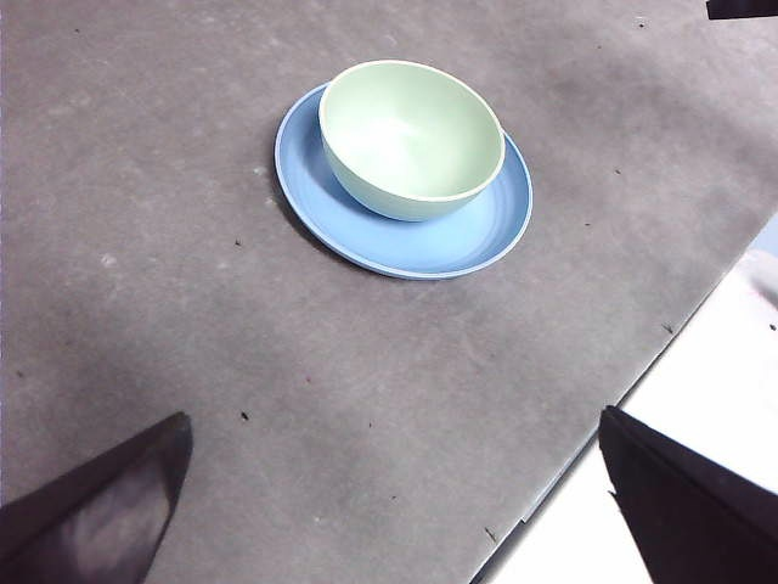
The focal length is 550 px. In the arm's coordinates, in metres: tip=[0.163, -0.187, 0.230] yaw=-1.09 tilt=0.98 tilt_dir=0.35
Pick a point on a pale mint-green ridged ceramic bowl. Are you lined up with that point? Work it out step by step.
Pale mint-green ridged ceramic bowl: at (411, 139)
Going straight down, the gripper lands at: (325, 572)
Gap right in the picture ≈ 0.046 m
Gap up in the picture ≈ 0.322 m
Picture right, in the arm's axes = (cos(yaw), sin(yaw)) = (cos(-1.09), sin(-1.09)) = (0.462, -0.887)
Picture up, in the arm's axes = (-sin(yaw), cos(yaw)) = (0.887, 0.462)
Move = gap right × picture right + gap up × picture up = 0.046 × (0.462, -0.887) + 0.322 × (0.887, 0.462) = (0.307, 0.108) m
New position = tip + move = (0.163, -0.187) + (0.307, 0.108) = (0.470, -0.079) m
Distance to move = √(0.307² + 0.108²) = 0.325 m
Lined up (within 0.02 m)? 0.325 ≥ 0.02, so no
